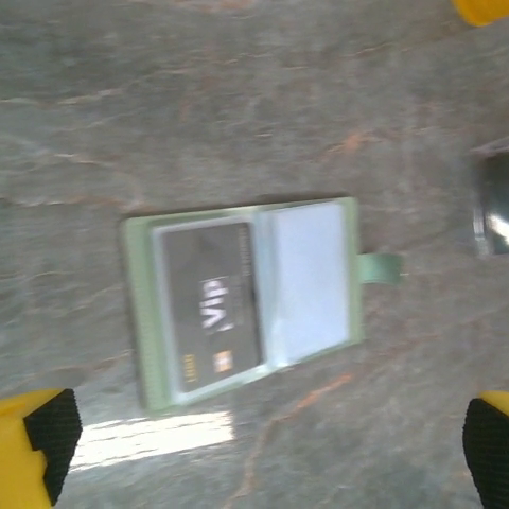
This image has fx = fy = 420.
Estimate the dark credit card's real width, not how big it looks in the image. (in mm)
Approx. 49mm

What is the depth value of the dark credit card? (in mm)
Approx. 228mm

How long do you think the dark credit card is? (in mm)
Approx. 86mm

